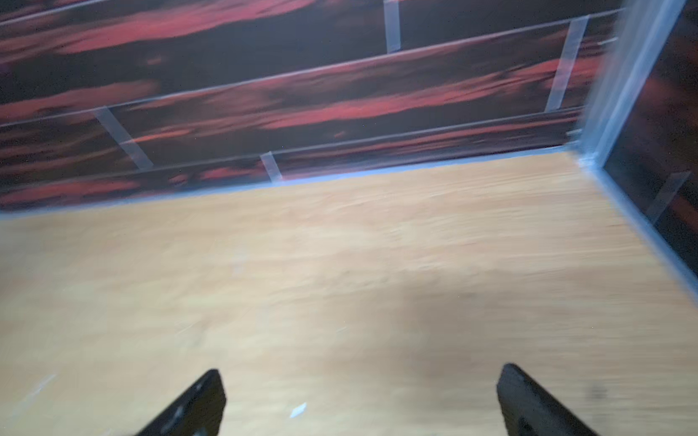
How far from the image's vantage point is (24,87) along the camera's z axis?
0.436 meters

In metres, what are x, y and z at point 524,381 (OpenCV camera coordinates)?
(0.053, 0.046, 0.084)

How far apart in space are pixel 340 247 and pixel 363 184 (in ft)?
0.407

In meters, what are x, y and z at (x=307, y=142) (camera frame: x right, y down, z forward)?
(-0.068, -0.117, 0.471)

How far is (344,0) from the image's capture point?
0.340 m

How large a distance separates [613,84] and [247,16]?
0.494 meters

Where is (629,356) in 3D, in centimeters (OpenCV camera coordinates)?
(22.9, 10.6, 22.6)

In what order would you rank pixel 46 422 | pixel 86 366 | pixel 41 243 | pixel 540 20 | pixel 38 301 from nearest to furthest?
pixel 46 422 → pixel 86 366 → pixel 540 20 → pixel 38 301 → pixel 41 243

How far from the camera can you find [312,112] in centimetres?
43.6

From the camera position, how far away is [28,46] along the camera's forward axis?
395 mm

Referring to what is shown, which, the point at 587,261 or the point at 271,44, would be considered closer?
the point at 587,261

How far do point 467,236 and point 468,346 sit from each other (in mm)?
128

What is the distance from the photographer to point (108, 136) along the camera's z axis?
486 mm

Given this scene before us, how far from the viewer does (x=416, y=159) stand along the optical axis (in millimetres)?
488

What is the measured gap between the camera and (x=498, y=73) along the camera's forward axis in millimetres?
391

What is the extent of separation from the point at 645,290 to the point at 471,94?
29.4 centimetres

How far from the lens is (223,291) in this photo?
1.154 feet

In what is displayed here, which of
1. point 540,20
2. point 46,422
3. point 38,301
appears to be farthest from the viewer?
point 38,301

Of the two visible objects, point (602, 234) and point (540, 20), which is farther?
point (540, 20)

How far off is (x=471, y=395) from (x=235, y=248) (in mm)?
328

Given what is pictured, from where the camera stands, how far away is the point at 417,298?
0.296m

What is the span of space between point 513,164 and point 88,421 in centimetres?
57.4

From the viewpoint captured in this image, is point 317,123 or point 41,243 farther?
point 41,243
